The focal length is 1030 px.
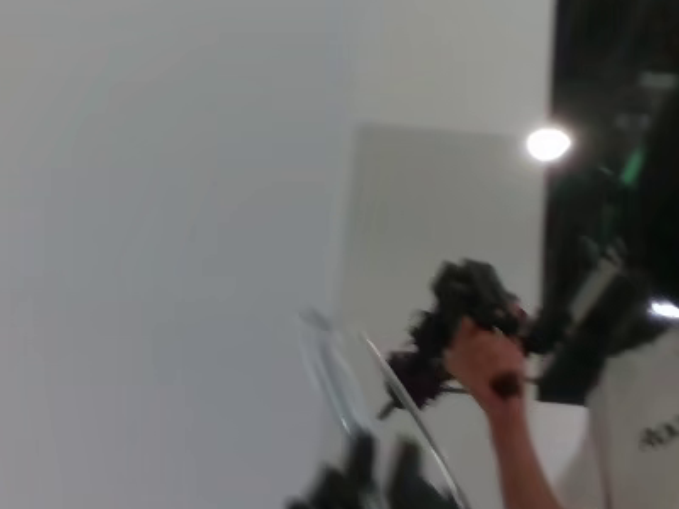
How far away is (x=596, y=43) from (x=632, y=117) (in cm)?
50.6

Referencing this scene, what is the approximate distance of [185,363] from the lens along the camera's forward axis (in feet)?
2.88

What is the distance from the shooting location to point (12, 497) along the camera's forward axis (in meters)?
0.82

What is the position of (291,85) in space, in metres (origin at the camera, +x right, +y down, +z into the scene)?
(-0.047, -0.164, 0.999)

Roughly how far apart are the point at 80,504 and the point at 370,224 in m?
1.29

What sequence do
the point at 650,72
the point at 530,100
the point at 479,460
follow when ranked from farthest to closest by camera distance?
the point at 650,72
the point at 530,100
the point at 479,460

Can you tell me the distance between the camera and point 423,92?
2178 millimetres

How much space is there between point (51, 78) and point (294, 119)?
0.764 feet

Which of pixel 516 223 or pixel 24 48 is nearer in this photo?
pixel 24 48

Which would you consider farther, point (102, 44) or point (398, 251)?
point (398, 251)

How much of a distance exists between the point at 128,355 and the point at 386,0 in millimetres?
1585

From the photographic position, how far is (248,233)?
3.060 ft

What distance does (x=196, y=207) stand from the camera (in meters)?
0.94

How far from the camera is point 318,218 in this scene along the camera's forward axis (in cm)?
94.6

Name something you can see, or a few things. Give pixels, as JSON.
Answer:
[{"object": "clear glasses", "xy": [406, 508]}]

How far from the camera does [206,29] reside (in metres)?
1.02

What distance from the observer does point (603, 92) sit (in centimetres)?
469.0

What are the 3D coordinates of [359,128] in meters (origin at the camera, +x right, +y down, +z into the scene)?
(0.041, -0.266, 2.171)
